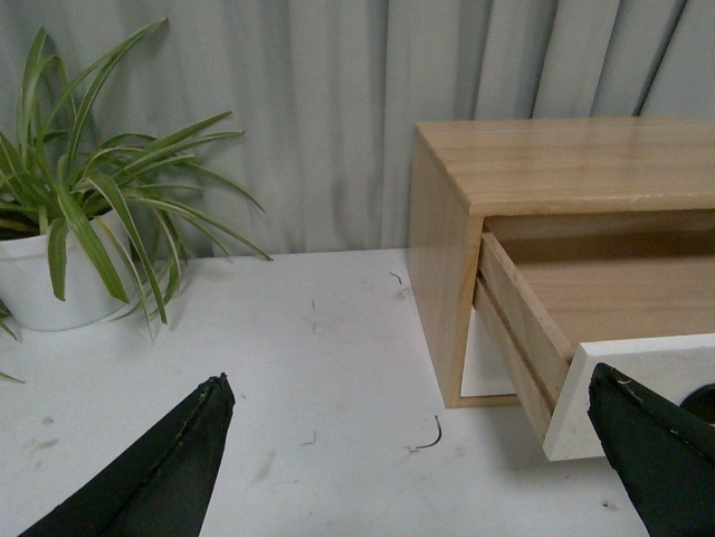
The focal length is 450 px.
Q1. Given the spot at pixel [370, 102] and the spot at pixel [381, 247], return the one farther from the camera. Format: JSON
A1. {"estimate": "spot at pixel [381, 247]"}

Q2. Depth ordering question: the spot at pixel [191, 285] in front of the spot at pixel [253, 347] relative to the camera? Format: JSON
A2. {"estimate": false}

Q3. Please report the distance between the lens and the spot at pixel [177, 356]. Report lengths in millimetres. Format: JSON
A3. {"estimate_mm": 482}

